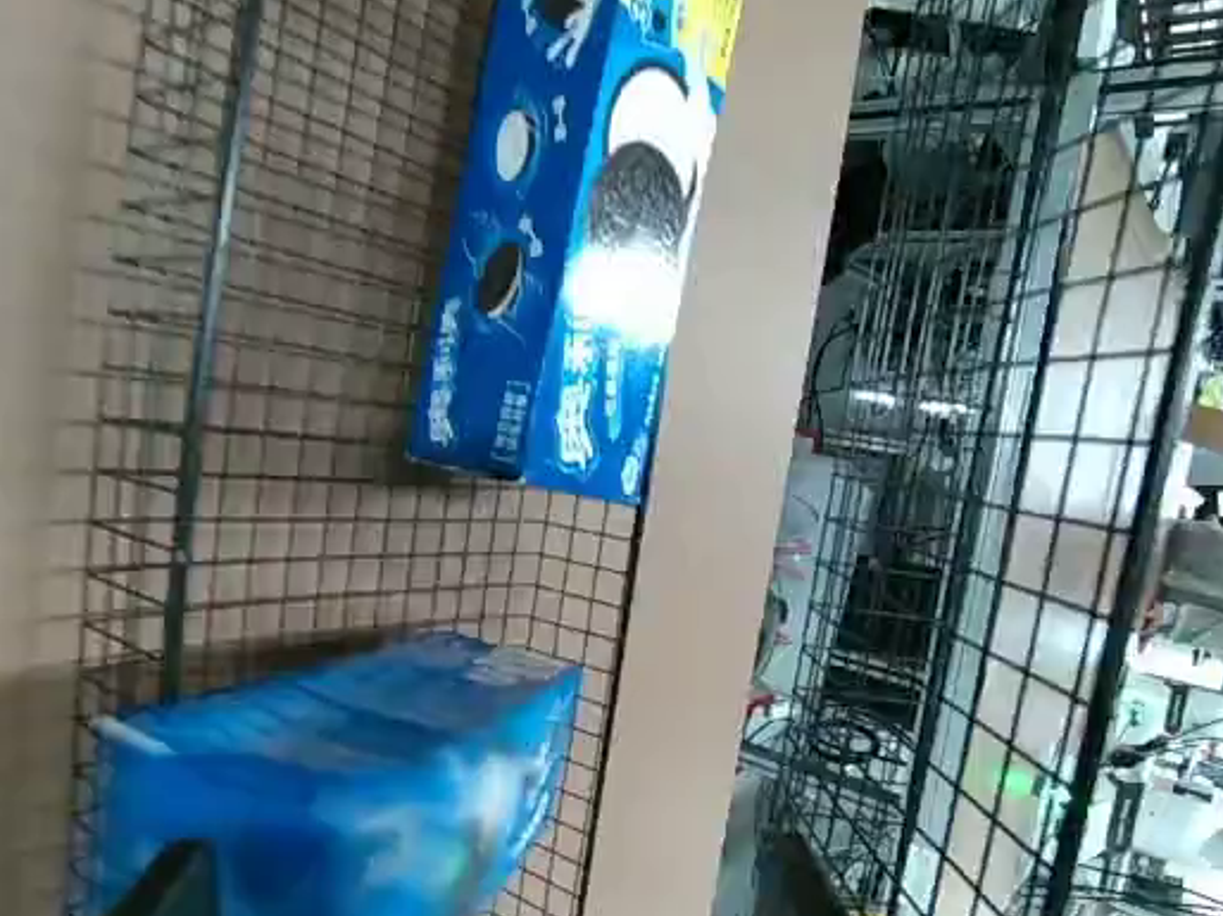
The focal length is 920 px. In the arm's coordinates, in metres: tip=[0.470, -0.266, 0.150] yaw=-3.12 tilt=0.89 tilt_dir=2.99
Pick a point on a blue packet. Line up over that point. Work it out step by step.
Blue packet: pixel (329, 800)
Going straight down, the gripper lands at: (345, 765)
Offset right in the picture ≈ -0.009 m
Offset up in the picture ≈ -0.002 m
Picture right, in the arm's axes = (cos(yaw), sin(yaw)) = (cos(-3.12), sin(-3.12)) = (-1.000, -0.022)
Picture up, in the arm's axes = (-sin(yaw), cos(yaw)) = (0.022, -1.000)
Move = offset right × picture right + offset up × picture up = -0.009 × (-1.000, -0.022) + (-0.002) × (0.022, -1.000) = (0.009, 0.002) m
Target = tip + move = (0.470, -0.266) + (0.009, 0.002) = (0.479, -0.264) m
Length of the move = √(0.009² + 0.002²) = 0.009 m
Lined up to begin with (within 0.02 m)? 0.009 < 0.02, so yes
